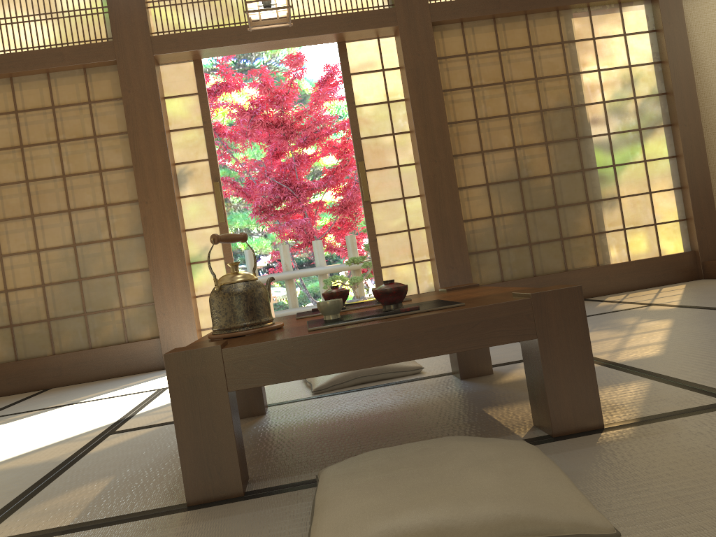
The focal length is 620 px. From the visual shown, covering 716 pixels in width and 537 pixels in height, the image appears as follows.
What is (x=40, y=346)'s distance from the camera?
440 centimetres

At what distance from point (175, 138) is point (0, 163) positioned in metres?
1.22

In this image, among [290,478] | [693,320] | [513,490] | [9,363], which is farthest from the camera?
[9,363]

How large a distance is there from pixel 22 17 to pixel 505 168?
12.1ft

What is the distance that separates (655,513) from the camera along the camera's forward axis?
1.01m

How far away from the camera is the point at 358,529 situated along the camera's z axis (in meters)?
0.98

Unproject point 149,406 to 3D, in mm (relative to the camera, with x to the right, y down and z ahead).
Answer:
(-968, 640, 2875)

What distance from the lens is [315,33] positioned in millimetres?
4535

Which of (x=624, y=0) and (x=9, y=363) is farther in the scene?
(x=624, y=0)

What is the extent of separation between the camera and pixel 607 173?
4.81 metres

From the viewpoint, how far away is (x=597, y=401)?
4.91 feet

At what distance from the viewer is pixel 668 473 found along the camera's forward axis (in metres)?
1.17

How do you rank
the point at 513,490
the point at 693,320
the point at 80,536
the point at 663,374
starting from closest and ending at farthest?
the point at 513,490 → the point at 80,536 → the point at 663,374 → the point at 693,320

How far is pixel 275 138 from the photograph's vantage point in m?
7.29

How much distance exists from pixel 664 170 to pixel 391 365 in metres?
3.39

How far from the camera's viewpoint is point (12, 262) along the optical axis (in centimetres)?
439

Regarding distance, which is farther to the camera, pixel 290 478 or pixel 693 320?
pixel 693 320

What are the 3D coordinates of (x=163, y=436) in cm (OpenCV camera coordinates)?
(-68, 59, 218)

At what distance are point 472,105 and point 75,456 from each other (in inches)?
146

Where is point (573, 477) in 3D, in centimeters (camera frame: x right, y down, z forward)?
(42, 41, 122)

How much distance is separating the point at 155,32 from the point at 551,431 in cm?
417

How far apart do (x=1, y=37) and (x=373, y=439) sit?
429 cm

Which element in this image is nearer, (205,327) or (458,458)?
(458,458)
